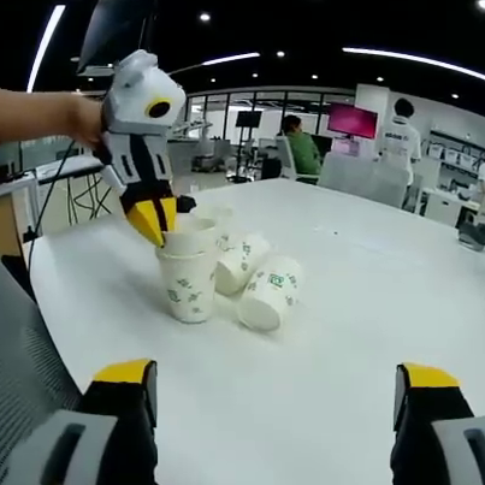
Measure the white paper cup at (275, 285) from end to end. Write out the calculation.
True size: about 9.5 cm
Opposite edges: (252, 328), (291, 258)
Apparent size = sqrt((291 - 252)^2 + (328 - 258)^2) = 80 px
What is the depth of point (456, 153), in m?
3.777
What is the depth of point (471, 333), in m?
0.292
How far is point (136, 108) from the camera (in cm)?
19.7
